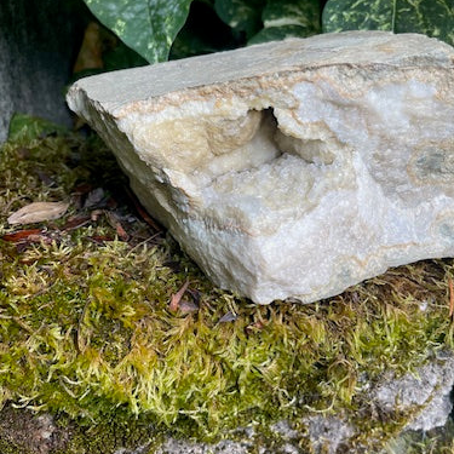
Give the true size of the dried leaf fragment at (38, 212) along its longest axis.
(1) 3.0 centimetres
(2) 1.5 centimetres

(1)

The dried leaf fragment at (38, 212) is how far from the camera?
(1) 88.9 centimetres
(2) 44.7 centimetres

(2)

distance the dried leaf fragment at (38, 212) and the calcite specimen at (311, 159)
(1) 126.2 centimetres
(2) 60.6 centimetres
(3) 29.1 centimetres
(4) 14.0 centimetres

(4)

